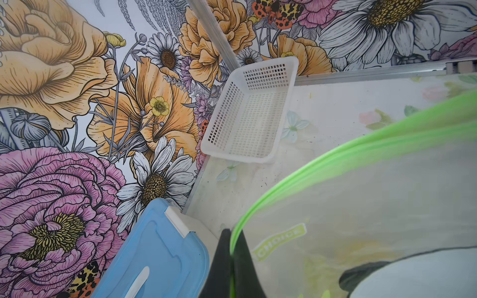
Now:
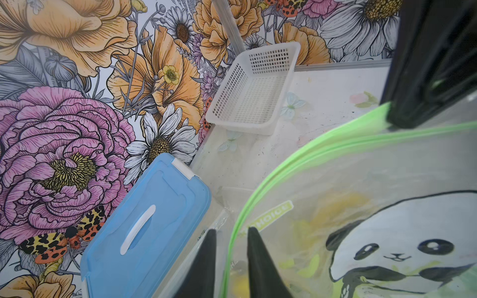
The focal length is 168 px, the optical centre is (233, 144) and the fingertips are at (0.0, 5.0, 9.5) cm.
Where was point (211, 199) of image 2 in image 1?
[208, 264]
